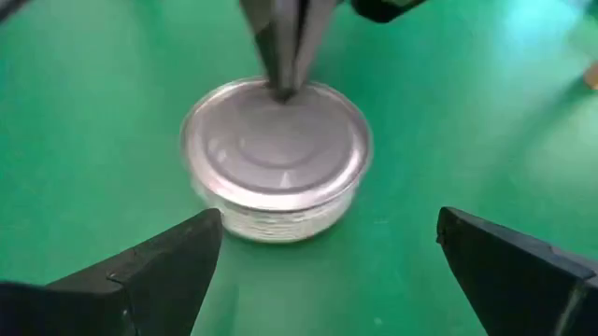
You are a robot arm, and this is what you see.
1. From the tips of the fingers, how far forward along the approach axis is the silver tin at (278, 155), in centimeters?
3.5 cm
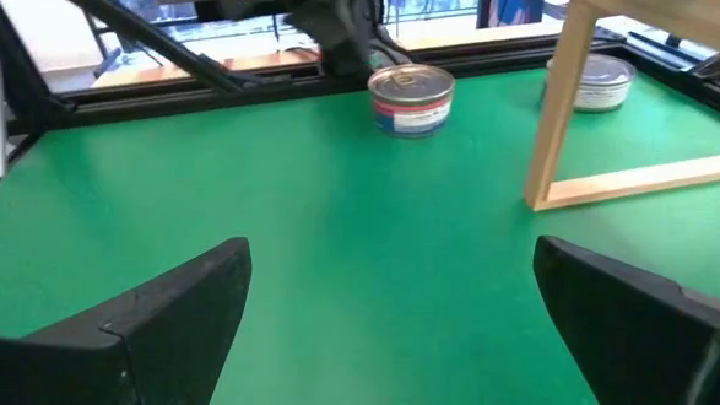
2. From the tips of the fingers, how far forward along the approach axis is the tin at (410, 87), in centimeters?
30.5 cm
